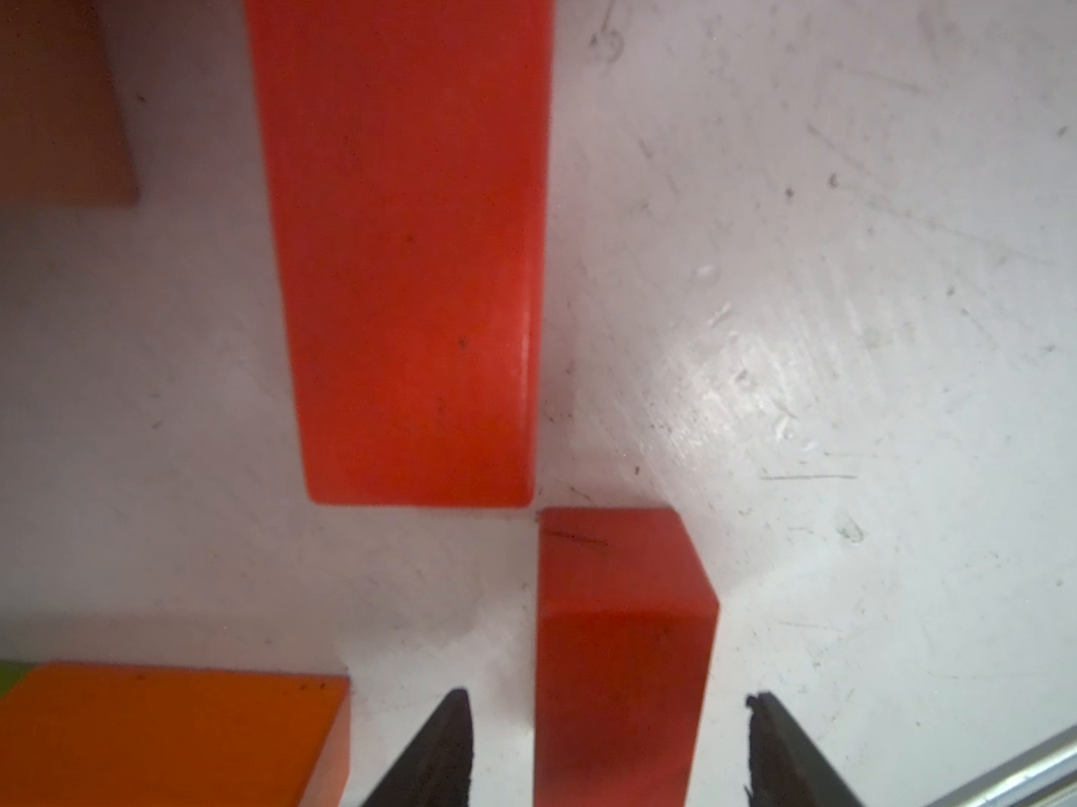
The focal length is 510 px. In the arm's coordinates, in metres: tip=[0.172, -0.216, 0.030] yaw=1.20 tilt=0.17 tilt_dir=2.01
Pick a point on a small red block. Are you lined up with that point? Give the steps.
Small red block: at (619, 618)
Spot straight below the gripper: (605, 719)
Offset right in the image ≈ 0.002 m
Offset up in the image ≈ 0.027 m
Image right, in the arm's axes = (cos(yaw), sin(yaw)) = (cos(1.20), sin(1.20)) = (0.362, 0.932)
Image up, in the arm's axes = (-sin(yaw), cos(yaw)) = (-0.932, 0.362)
Move = offset right · image right + offset up · image up = 0.002 · (0.362, 0.932) + 0.027 · (-0.932, 0.362) = (-0.024, 0.012) m
Goal = tip + move = (0.172, -0.216) + (-0.024, 0.012) = (0.148, -0.204) m
Distance to move = √((-0.024)² + 0.012²) = 0.027 m
Lined up (within 0.02 m)? 0.027 ≥ 0.02, so no
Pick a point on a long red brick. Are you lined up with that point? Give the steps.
Long red brick: at (411, 250)
Spot straight below the gripper: (605, 719)
Offset right in the image ≈ -0.023 m
Offset up in the image ≈ 0.079 m
Image right, in the arm's axes = (cos(yaw), sin(yaw)) = (cos(1.20), sin(1.20)) = (0.362, 0.932)
Image up, in the arm's axes = (-sin(yaw), cos(yaw)) = (-0.932, 0.362)
Move = offset right · image right + offset up · image up = -0.023 · (0.362, 0.932) + 0.079 · (-0.932, 0.362) = (-0.082, 0.007) m
Goal = tip + move = (0.172, -0.216) + (-0.082, 0.007) = (0.090, -0.209) m
Distance to move = √((-0.082)² + 0.007²) = 0.082 m
Lined up (within 0.02 m)? 0.082 ≥ 0.02, so no
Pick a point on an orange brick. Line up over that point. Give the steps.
Orange brick: at (115, 766)
Spot straight below the gripper: (605, 719)
Offset right in the image ≈ -0.085 m
Offset up in the image ≈ -0.001 m
Image right, in the arm's axes = (cos(yaw), sin(yaw)) = (cos(1.20), sin(1.20)) = (0.362, 0.932)
Image up, in the arm's axes = (-sin(yaw), cos(yaw)) = (-0.932, 0.362)
Move = offset right · image right + offset up · image up = -0.085 · (0.362, 0.932) + (-0.001) · (-0.932, 0.362) = (-0.030, -0.080) m
Goal = tip + move = (0.172, -0.216) + (-0.030, -0.080) = (0.142, -0.296) m
Distance to move = √((-0.030)² + (-0.080)²) = 0.085 m
Lined up before the move (within 0.02 m)? 0.085 ≥ 0.02, so no
